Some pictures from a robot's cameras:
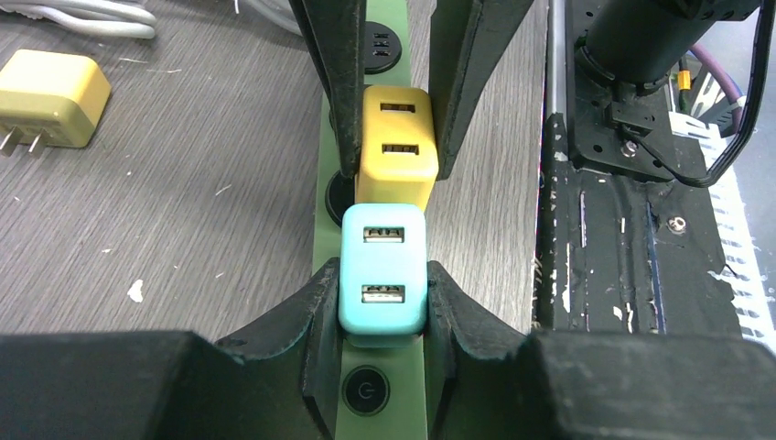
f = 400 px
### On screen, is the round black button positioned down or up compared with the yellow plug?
Down.

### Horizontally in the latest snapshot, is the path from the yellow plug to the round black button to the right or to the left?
Right.

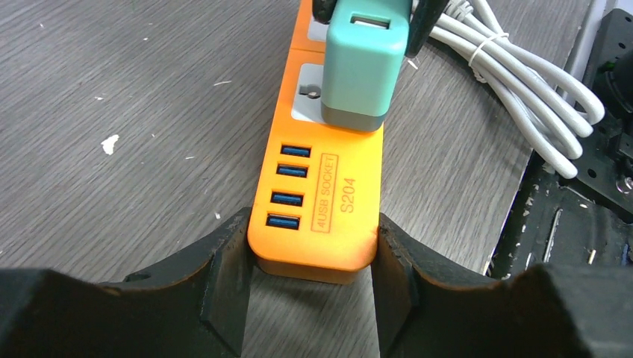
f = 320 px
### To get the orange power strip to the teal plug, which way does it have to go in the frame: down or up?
Up.

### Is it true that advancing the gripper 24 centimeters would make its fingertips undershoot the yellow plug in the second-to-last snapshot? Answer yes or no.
No.

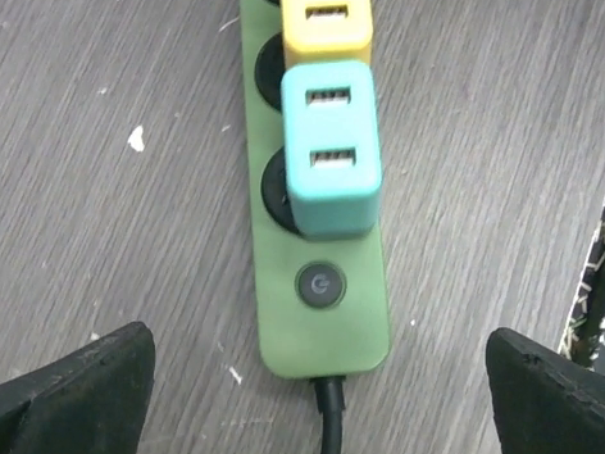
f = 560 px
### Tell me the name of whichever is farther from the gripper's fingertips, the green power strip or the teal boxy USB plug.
The teal boxy USB plug.

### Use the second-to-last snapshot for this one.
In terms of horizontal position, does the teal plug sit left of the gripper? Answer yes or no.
No.

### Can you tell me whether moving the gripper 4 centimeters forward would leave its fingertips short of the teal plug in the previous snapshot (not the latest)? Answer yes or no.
No.

